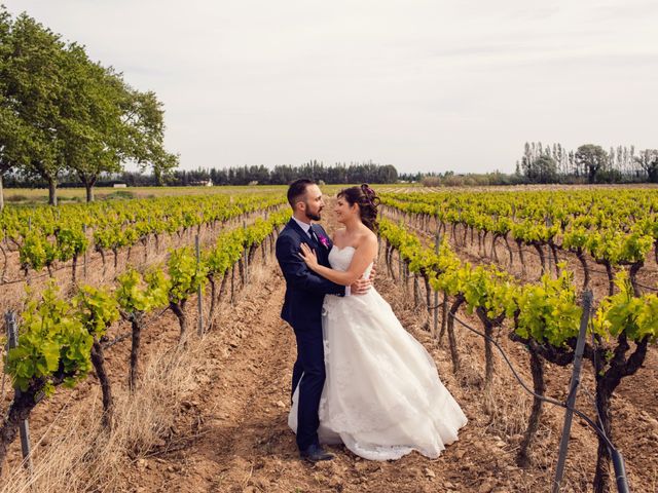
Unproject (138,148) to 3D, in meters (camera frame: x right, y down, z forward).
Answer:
(-13.89, -7.15, 37.91)

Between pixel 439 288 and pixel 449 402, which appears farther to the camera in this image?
pixel 439 288

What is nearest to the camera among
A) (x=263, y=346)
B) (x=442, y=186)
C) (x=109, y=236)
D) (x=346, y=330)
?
(x=346, y=330)

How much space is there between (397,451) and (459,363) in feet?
7.15

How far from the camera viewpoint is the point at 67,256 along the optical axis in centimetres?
966

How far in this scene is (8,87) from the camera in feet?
77.3

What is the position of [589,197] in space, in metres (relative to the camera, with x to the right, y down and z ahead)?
(13.62, -2.55, 27.20)

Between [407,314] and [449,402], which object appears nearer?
[449,402]

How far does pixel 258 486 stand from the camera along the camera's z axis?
373cm

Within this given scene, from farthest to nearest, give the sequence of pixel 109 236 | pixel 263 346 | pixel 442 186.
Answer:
1. pixel 442 186
2. pixel 109 236
3. pixel 263 346

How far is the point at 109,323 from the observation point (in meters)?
4.64

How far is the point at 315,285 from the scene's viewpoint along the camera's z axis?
12.8 feet

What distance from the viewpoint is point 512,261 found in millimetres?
13414

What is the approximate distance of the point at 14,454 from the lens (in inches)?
166

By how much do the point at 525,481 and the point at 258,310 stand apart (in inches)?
231

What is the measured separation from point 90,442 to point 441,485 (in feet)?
8.90

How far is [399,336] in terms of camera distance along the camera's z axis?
427cm

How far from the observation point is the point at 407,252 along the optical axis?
26.4ft

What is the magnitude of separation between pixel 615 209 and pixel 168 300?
18.1 meters

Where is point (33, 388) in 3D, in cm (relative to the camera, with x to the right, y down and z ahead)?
(-199, 96, 351)

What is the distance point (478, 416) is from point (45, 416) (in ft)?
13.4

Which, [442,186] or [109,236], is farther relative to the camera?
[442,186]

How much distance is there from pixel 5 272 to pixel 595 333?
11799mm
